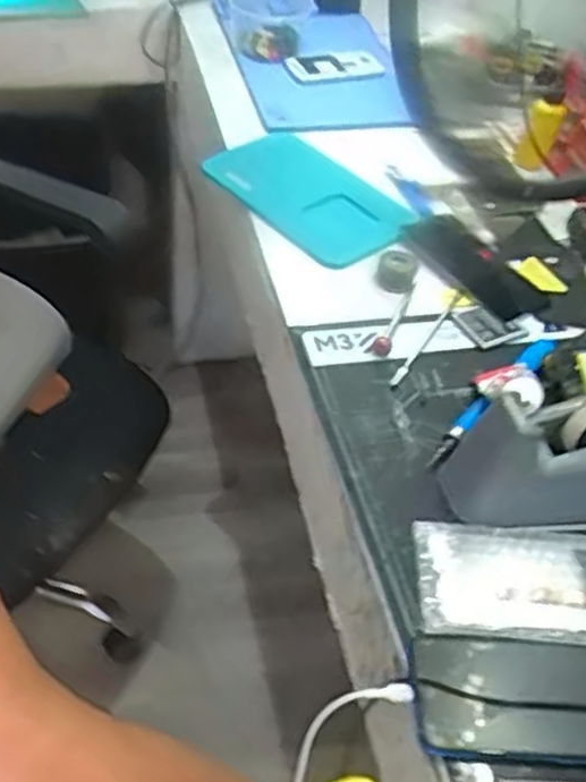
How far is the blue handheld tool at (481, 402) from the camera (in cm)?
68.8
